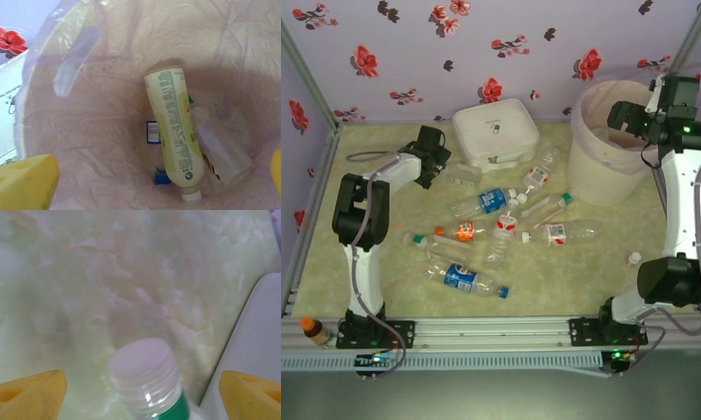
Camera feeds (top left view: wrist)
Q1. distance left right from fingers to the pale-labelled bottle at <174, 128> (inches)? Return JSON. Positive means left.
A1. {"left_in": -0.8}

Q2. Work out how far left or right the bin at <120, 30> is from the claw. In inches, please. Return JSON. Use signs: + is left.
A2. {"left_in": 2.0}

Q3. if the hand moves 3 in straight ahead, does it still fall short of the pale-labelled bottle at <174, 128>
Return JSON.
A3. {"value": true}

Q4. In this picture, how far from the camera is the bin at <120, 30> (inches)? Return JSON.
A4. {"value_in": 10.6}

